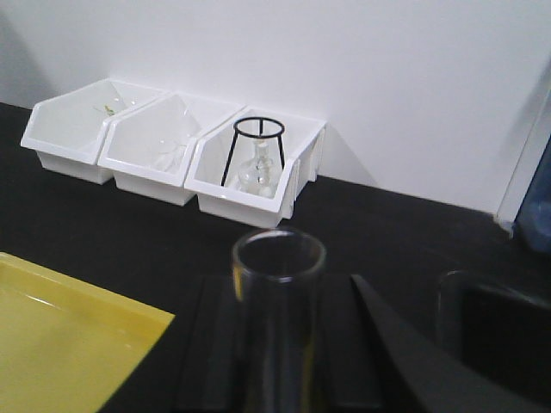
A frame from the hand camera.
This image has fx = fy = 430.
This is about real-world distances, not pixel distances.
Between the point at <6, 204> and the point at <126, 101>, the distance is 321 mm.
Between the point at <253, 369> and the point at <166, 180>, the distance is 598 mm.
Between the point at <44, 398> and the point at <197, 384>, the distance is 427 mm.
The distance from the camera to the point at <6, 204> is 683 mm.
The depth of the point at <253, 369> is 89 mm.
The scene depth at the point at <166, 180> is 661 mm.
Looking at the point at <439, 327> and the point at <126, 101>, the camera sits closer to the point at <439, 327>.
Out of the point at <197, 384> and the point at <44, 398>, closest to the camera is the point at <197, 384>.
